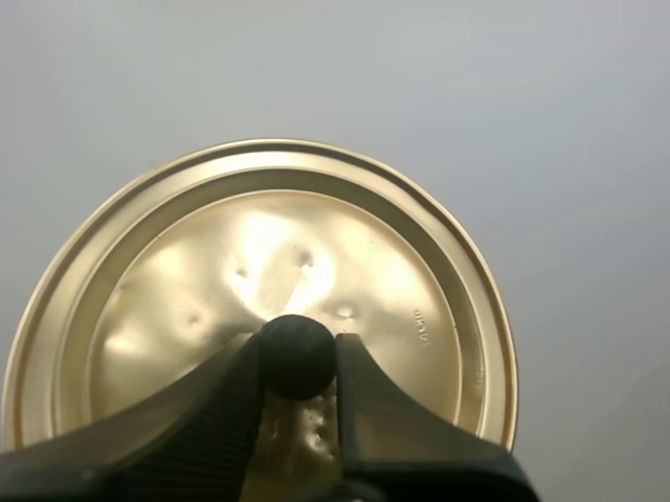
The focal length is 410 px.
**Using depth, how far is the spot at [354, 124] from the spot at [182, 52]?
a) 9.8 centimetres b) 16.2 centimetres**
b)

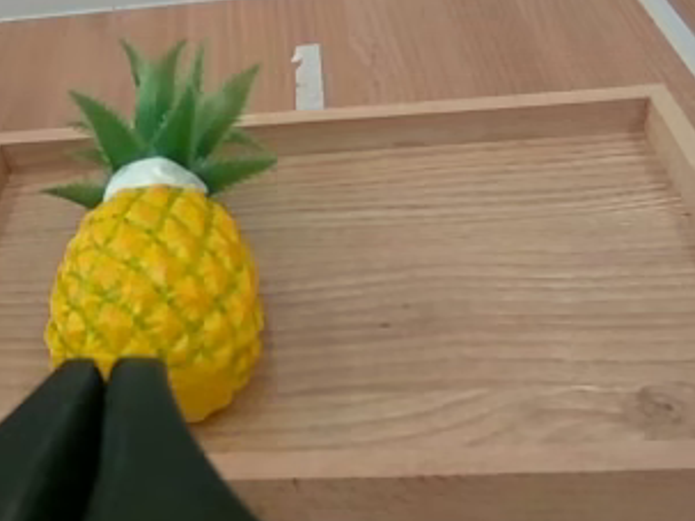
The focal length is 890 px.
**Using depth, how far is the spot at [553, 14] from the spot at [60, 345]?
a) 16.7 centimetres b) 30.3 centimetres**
b)

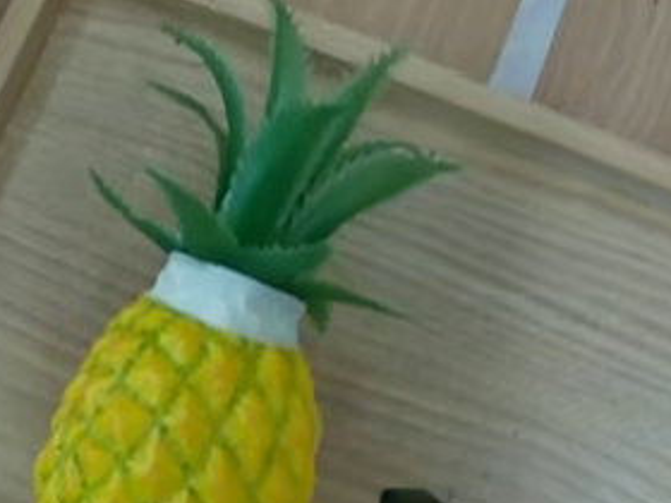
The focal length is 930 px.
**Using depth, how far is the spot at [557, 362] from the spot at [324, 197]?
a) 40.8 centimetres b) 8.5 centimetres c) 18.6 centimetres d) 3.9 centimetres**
b)

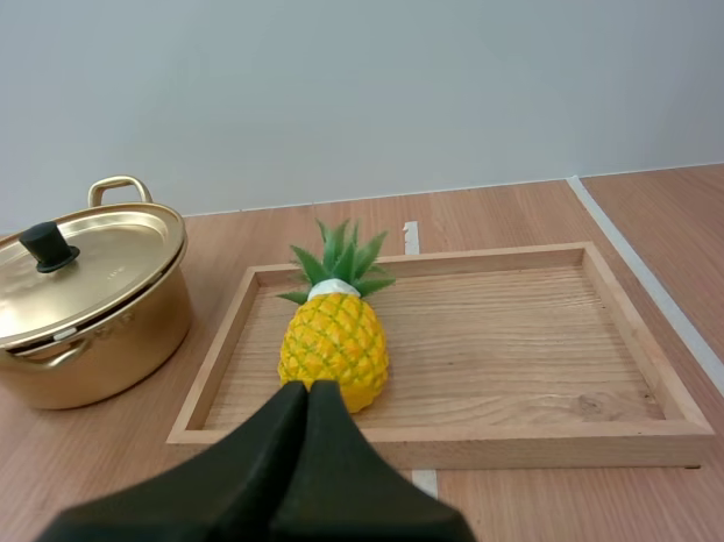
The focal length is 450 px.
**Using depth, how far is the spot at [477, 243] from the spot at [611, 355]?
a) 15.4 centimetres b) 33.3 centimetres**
a)

